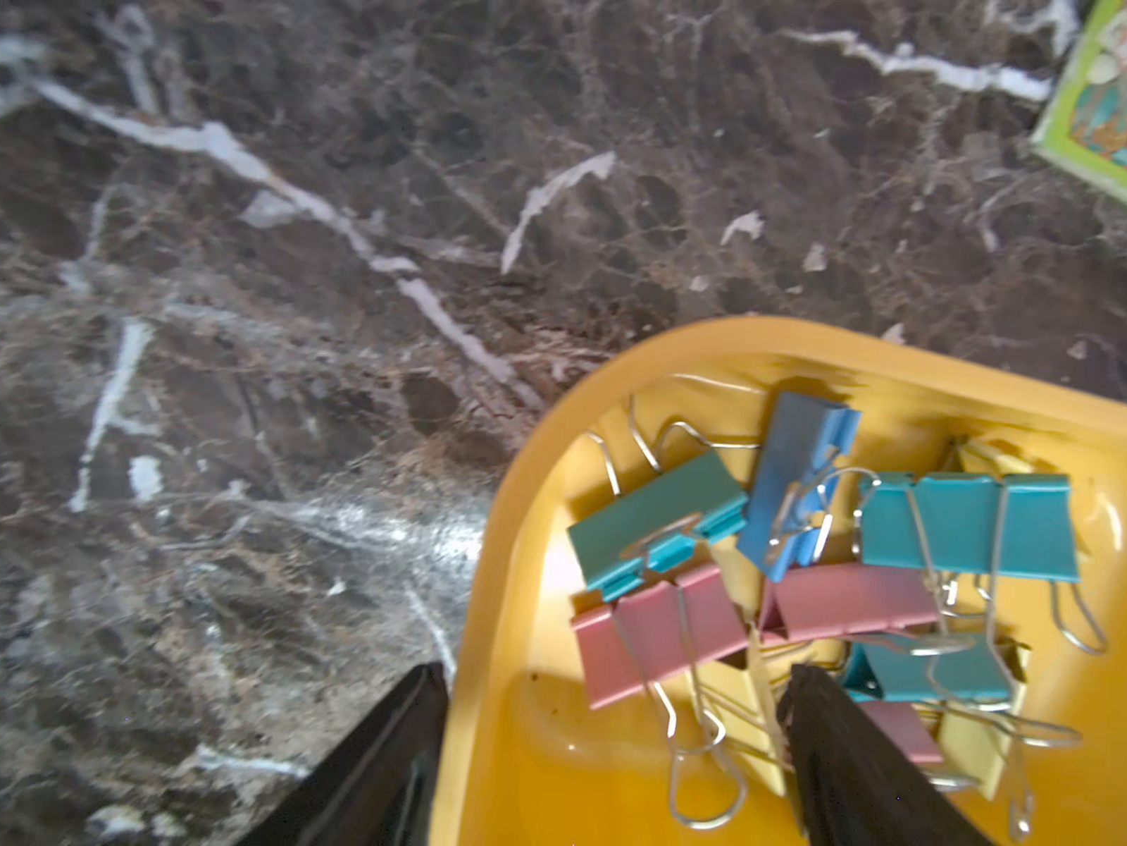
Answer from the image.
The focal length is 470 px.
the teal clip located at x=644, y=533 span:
1.9 inches.
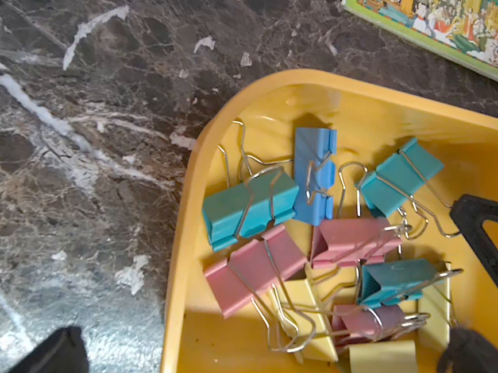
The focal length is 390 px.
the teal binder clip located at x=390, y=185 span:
1.9 inches.
